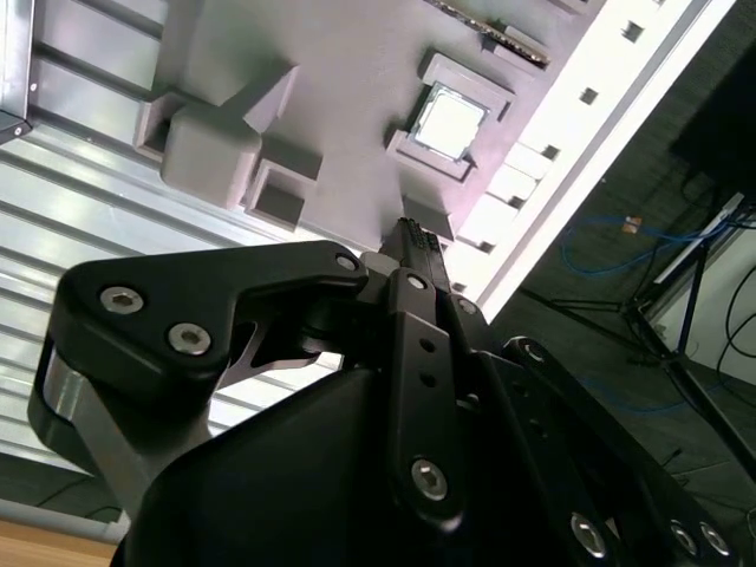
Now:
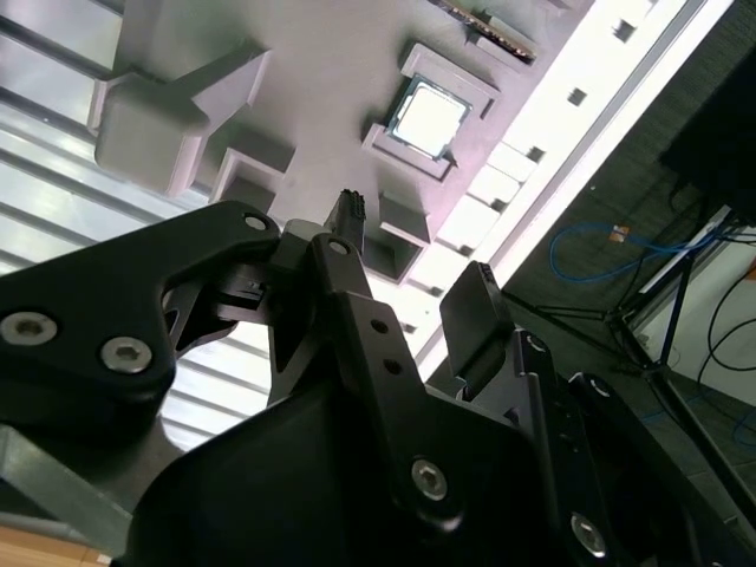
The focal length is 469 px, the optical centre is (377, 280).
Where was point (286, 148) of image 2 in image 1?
[314, 156]
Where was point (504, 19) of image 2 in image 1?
[519, 27]
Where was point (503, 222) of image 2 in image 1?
[521, 219]
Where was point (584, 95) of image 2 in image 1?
[595, 93]
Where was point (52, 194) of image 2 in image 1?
[94, 208]
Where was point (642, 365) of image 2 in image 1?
[659, 355]
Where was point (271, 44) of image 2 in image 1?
[298, 60]
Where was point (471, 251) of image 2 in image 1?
[491, 247]
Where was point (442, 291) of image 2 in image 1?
[464, 286]
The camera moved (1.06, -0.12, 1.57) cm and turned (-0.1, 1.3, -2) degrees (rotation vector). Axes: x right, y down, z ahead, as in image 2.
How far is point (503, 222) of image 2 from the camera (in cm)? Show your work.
Same point in image 1: (521, 219)
Lens distortion: small
Without the rotation = (521, 219) rotated by (0.1, -1.3, 2) degrees = (512, 223)
Shift in x = 512 − 503 = 9 px, too small to triangulate
Depth ≈ 32.4 cm
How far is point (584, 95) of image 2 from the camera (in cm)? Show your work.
Same point in image 1: (595, 93)
Lens distortion: small
Without the rotation = (595, 93) rotated by (0.1, -1.3, 2) degrees = (589, 101)
Shift in y = 101 − 95 = 6 px, too small to triangulate
Depth ≈ 27.8 cm
